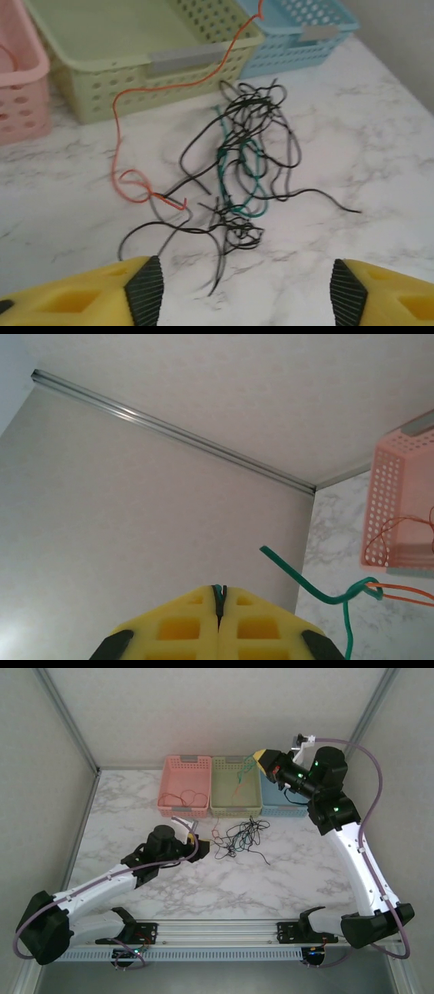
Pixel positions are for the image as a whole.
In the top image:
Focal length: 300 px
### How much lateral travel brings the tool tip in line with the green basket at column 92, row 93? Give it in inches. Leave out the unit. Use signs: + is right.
-5.3

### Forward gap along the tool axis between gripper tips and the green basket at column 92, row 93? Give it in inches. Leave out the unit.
7.4

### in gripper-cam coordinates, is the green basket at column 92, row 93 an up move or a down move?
up

